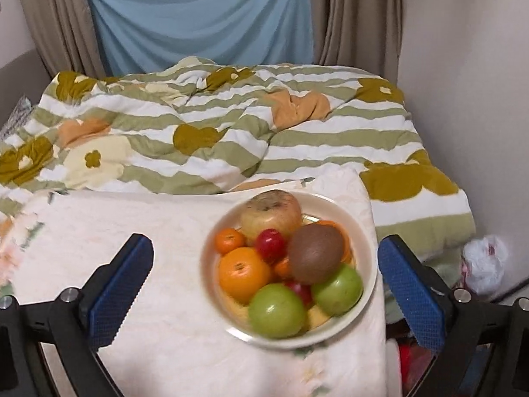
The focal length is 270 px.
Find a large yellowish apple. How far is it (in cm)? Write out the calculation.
Location: (271, 215)
Edges: (238, 218), (301, 214)
Size in the image = sqrt((301 - 238)^2 + (218 - 214)^2) = 63 px
Actual size ≈ 6.9 cm
Depth = focal length * actual size / size in the image = 270 * 6.9 / 63 = 29.6 cm
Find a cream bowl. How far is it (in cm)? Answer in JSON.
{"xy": [365, 247], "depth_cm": 27.5}
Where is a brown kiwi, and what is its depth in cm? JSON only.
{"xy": [315, 253], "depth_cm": 22.1}
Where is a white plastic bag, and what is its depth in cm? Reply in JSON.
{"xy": [483, 262], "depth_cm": 47.5}
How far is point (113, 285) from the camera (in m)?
0.072
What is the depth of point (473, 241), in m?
0.531
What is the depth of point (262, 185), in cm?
61.0
